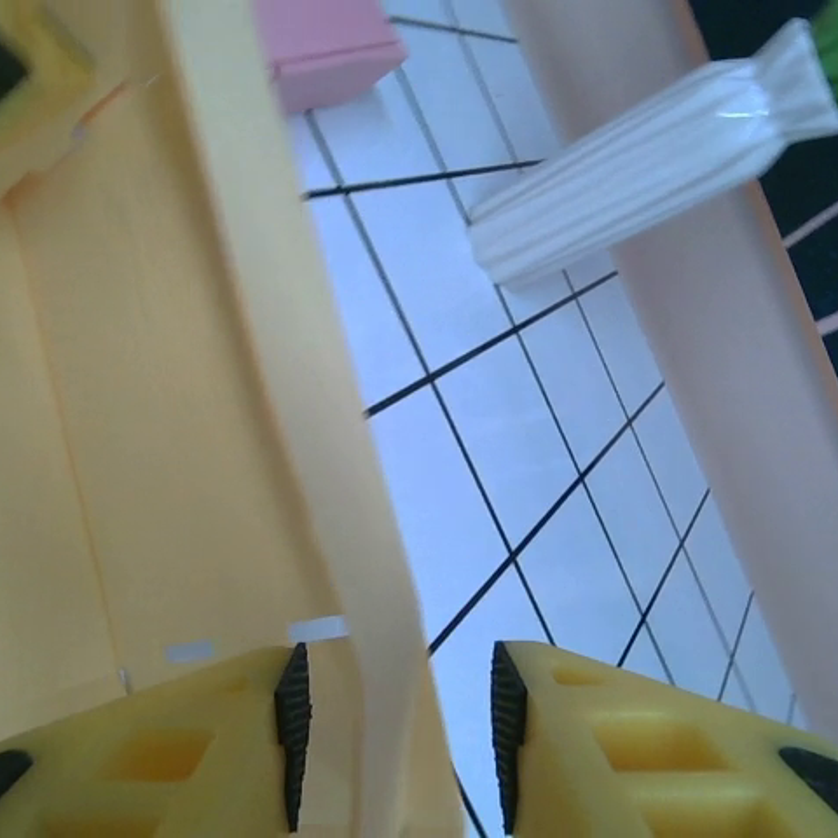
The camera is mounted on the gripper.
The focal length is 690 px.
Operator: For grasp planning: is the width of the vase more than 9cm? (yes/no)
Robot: No.
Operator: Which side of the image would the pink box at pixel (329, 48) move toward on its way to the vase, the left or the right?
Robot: right
